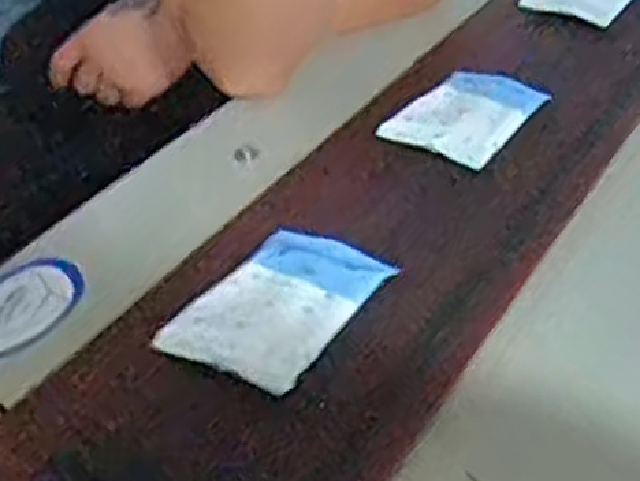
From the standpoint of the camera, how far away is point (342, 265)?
64.8 centimetres

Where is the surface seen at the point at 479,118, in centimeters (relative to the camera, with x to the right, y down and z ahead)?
(12.1, -9.3, 78.0)

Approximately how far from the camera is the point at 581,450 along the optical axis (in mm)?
552

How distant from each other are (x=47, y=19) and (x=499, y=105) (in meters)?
0.602

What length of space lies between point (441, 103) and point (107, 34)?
0.290 metres

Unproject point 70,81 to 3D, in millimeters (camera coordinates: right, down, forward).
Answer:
(-213, -138, 927)

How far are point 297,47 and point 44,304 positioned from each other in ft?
0.858

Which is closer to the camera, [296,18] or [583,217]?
[296,18]

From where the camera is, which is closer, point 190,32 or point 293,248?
point 293,248

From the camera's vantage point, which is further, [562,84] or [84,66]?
[562,84]

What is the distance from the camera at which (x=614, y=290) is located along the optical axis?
1226 mm

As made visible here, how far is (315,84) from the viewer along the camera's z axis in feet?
2.540

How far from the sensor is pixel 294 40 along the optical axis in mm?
763

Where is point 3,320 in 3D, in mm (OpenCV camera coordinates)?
(-184, 47, 635)

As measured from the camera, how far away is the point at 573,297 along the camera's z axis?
4.147ft

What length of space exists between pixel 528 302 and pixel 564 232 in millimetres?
113

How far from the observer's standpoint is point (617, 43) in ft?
3.270

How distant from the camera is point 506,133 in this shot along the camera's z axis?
2.536 feet

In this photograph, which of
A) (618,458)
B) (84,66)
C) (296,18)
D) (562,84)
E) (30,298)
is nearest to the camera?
(618,458)

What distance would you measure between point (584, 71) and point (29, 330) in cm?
63.9

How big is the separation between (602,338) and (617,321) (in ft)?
0.098

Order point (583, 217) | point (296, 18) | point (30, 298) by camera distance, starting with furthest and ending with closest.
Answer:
point (583, 217) > point (296, 18) > point (30, 298)

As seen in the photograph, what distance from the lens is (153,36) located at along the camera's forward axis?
87.8 cm
